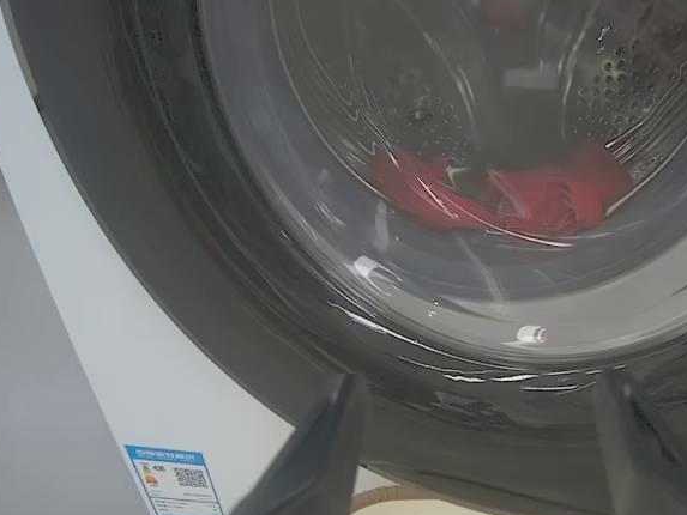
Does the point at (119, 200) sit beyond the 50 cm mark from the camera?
no
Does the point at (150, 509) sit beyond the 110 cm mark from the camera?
no
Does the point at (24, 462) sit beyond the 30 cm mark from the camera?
yes
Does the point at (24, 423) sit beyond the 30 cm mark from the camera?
yes
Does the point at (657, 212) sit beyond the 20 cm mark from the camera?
yes
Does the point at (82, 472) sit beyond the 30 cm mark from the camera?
yes
